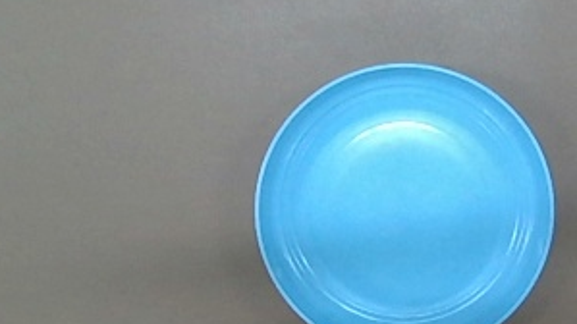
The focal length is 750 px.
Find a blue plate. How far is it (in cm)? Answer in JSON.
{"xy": [404, 188], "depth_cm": 51.2}
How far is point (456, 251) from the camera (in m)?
0.52
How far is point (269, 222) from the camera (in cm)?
50.2
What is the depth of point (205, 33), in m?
0.51
